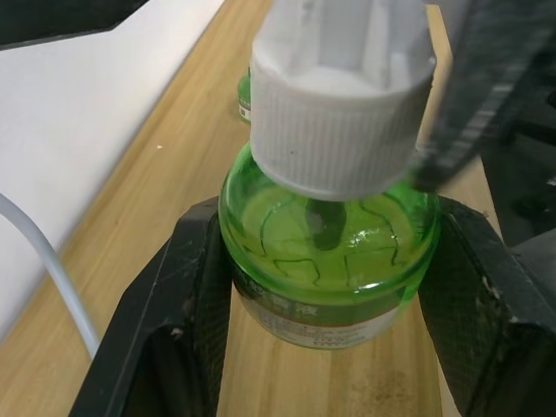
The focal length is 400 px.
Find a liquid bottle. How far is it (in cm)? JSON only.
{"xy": [329, 254], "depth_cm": 6.6}
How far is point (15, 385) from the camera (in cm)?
22.0
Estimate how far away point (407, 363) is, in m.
0.22
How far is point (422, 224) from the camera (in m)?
0.07
